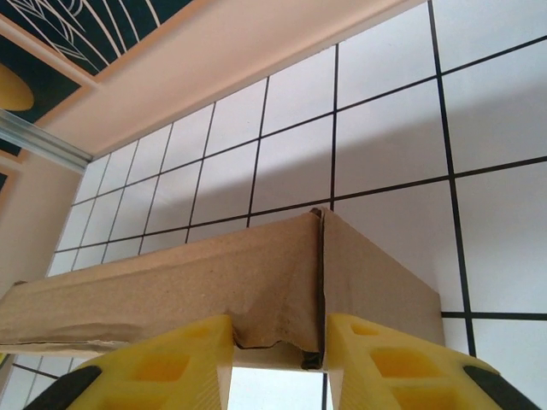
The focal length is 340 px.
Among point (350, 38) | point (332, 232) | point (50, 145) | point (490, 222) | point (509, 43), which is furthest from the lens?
point (50, 145)

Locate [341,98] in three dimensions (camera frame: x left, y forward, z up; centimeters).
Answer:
(-7.1, 34.9, 11.4)

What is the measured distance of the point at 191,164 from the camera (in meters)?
0.47

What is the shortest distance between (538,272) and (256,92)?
0.36 meters

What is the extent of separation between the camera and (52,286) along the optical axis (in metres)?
0.22

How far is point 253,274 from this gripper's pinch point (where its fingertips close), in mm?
24

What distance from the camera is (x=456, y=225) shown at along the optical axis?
23.6 cm

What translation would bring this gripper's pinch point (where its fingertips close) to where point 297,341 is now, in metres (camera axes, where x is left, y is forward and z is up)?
(-0.004, 0.000, -0.002)

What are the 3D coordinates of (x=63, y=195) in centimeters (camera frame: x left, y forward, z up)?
(46.0, 73.5, 2.9)

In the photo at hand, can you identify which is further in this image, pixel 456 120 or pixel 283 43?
pixel 283 43

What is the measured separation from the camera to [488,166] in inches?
9.37

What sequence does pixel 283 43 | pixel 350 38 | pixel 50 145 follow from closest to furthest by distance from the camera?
pixel 350 38 < pixel 283 43 < pixel 50 145

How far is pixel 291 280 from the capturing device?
0.334 feet

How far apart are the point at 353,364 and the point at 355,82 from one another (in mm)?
331

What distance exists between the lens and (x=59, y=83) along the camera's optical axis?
56.5 centimetres

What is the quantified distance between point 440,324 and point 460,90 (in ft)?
0.61

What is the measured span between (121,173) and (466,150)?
54.9cm

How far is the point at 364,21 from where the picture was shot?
0.38 metres

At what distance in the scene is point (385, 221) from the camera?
270 millimetres

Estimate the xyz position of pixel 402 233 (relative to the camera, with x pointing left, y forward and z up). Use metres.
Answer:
(-0.099, 0.258, -0.019)

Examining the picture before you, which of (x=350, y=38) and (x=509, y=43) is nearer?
(x=509, y=43)

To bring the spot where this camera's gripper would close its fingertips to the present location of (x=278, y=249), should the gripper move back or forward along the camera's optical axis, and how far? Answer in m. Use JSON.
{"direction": "forward", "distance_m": 0.021}

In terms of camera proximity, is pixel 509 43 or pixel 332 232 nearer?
pixel 332 232

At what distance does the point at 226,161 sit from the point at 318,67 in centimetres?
15.8

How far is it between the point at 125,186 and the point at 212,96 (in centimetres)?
21.9

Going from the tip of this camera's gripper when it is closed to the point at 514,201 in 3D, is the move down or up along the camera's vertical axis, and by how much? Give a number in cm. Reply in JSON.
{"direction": "up", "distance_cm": 3.9}

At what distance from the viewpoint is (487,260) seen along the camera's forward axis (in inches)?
8.55
